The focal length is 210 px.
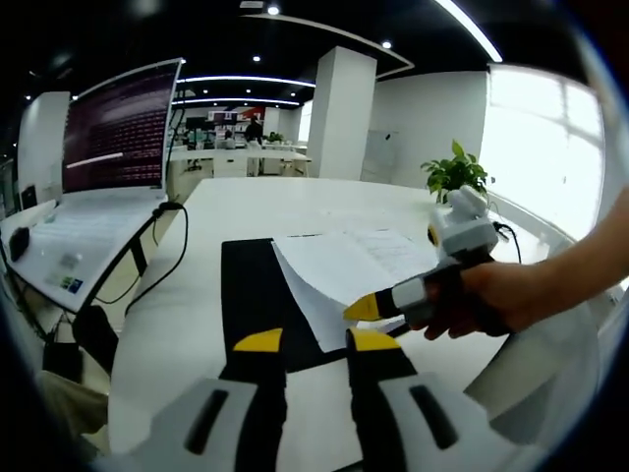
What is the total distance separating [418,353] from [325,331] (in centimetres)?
13.6

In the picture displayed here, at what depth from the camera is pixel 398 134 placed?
305.8cm

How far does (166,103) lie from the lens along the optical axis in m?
0.21

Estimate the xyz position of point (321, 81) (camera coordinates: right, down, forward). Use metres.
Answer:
(0.082, -2.442, 2.601)

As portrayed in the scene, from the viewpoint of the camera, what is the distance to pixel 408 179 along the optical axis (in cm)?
299.6

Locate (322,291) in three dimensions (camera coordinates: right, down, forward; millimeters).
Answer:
(10, 90, 328)

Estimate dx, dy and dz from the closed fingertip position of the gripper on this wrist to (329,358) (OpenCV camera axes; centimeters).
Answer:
(1.2, 9.0, 10.4)

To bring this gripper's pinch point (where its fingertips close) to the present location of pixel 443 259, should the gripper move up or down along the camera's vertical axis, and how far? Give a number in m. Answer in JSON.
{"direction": "up", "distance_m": 0.037}

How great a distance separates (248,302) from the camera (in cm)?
28.7

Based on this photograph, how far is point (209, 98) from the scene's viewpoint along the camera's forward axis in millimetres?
4843

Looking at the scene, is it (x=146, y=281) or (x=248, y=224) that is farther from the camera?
(x=248, y=224)

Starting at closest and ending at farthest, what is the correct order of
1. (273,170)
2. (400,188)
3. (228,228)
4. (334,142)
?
(228,228)
(400,188)
(334,142)
(273,170)

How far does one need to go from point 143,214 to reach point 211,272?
0.16 m

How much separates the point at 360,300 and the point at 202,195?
74.7 cm

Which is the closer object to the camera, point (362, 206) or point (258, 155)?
point (362, 206)

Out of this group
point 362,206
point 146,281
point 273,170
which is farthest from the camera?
point 273,170

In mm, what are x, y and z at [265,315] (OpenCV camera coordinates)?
(-72, 112, 271)

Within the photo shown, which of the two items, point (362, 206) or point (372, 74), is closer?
point (362, 206)

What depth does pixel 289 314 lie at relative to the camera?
28.0cm

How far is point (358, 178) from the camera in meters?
3.26

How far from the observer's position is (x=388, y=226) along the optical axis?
636mm

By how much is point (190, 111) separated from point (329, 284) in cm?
757.5

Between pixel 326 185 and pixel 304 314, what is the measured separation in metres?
0.87

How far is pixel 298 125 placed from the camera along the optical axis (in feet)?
21.10

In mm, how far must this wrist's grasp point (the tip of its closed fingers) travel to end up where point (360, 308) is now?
105

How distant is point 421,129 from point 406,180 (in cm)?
89.2

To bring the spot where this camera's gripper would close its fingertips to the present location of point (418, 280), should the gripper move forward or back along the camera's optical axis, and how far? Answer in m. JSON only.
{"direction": "forward", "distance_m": 0.054}
